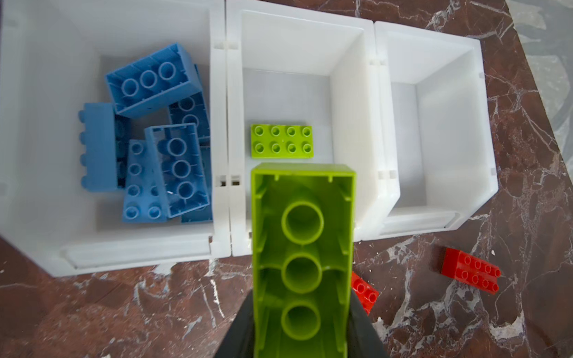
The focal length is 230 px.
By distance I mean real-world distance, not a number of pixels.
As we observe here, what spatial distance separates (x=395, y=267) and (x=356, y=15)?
28.8 cm

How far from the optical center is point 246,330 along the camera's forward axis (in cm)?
7.4

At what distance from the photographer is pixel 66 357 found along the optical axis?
20.1 cm

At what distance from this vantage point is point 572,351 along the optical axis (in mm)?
312

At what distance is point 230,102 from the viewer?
0.160 meters

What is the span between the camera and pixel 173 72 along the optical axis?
19.0cm

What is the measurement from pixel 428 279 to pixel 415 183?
0.108 metres

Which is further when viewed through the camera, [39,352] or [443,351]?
[443,351]

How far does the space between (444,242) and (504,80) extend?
0.829ft

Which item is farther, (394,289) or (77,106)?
(394,289)

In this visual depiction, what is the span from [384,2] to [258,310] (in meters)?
0.357

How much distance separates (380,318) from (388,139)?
0.190 meters

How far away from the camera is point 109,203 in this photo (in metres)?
0.210

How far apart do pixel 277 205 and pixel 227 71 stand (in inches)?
4.84

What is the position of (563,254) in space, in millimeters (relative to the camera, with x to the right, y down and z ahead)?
(413, 106, 322)

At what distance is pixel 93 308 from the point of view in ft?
0.677

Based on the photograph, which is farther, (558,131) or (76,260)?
(558,131)

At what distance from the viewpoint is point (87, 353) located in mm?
204

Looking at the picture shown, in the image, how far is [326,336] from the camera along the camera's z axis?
7.5 cm

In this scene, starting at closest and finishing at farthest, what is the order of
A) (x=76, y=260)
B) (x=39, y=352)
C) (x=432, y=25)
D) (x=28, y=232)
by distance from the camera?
(x=28, y=232)
(x=76, y=260)
(x=39, y=352)
(x=432, y=25)

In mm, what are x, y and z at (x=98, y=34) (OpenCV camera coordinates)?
(-144, -104, 185)

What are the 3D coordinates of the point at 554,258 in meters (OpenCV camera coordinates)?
(0.394, 0.108, 0.318)

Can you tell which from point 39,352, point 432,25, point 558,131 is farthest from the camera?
point 558,131
